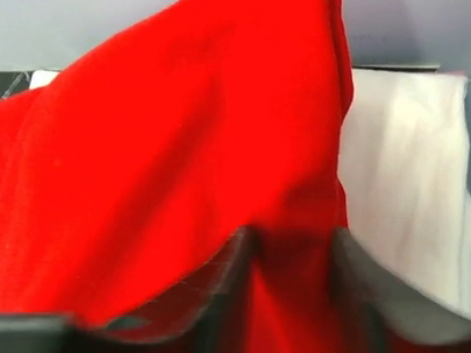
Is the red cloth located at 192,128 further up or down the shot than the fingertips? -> Up
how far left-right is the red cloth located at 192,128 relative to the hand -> Left by 3.3 cm
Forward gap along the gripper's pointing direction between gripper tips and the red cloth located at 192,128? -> 3.0 cm
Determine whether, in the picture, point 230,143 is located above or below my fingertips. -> Above
